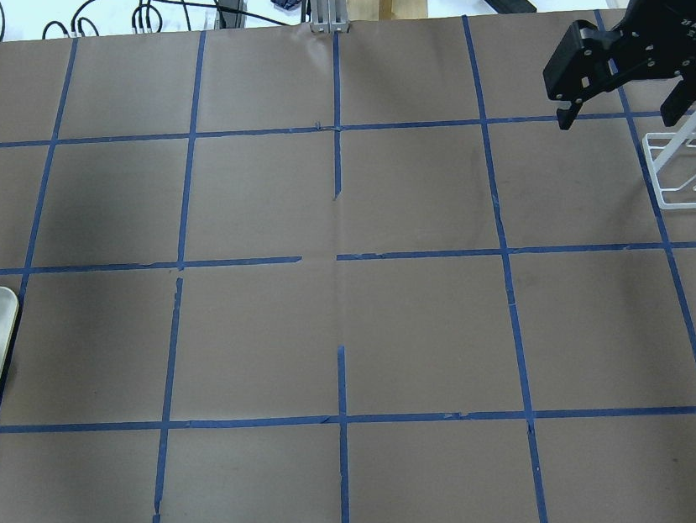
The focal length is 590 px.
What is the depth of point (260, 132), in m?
0.989
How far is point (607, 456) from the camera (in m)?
0.746
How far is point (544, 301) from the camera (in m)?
0.835
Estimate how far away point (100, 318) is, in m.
0.866
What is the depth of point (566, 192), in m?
0.906
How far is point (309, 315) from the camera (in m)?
0.848
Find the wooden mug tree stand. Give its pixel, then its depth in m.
(386, 1), 1.137 m
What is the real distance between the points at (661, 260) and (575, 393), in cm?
24.9
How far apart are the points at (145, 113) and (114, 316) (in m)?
0.375
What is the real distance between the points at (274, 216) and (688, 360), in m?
0.619
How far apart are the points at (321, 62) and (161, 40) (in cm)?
30.8
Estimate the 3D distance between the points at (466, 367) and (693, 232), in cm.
40.4
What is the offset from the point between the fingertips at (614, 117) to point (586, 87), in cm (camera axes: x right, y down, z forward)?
-4.9, -1.0, -5.5
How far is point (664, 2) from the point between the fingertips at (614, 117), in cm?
15.0
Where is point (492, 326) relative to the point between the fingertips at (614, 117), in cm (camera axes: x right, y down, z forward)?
-2.2, 21.6, 30.5
